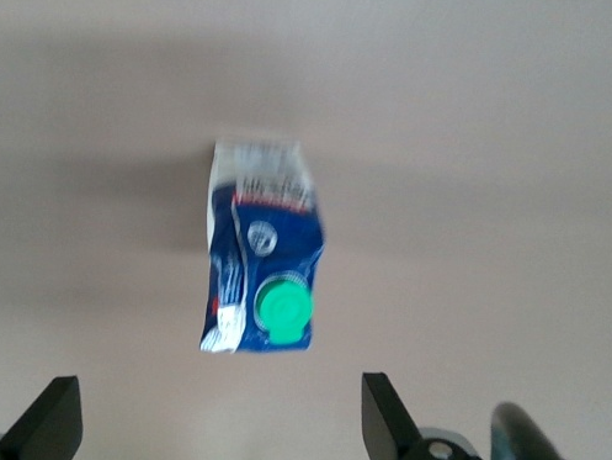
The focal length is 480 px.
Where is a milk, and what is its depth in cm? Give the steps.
Location: (262, 268)
Edge pixels: (208, 245), (323, 251)
Span in pixels = √((323 - 208)² + (251 - 245)²) = 115 px
Actual span ≈ 6.3 cm
Depth = focal length · actual span / span in pixels = 480 · 6.3 / 115 = 26.3 cm
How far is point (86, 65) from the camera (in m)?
0.390
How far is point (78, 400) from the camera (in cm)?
14.6
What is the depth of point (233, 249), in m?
0.254
